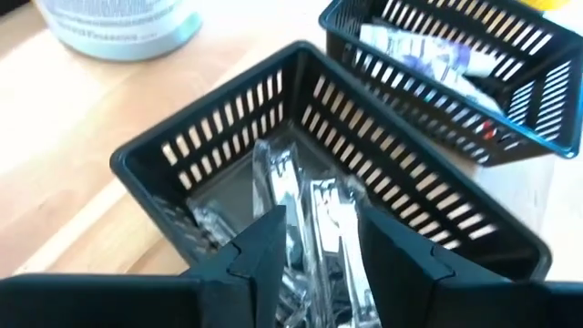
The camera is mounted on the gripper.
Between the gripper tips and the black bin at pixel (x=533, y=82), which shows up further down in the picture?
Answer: The gripper tips
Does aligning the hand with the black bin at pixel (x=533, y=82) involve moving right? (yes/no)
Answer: Yes
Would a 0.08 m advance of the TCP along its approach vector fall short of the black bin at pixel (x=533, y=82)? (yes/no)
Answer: Yes
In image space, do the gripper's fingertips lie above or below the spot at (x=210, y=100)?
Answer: Below
